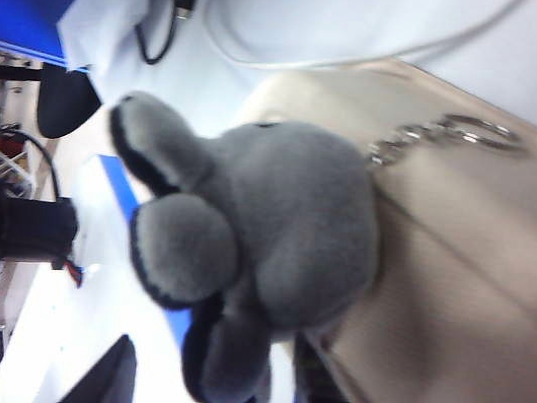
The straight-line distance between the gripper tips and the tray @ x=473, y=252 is 61mm.
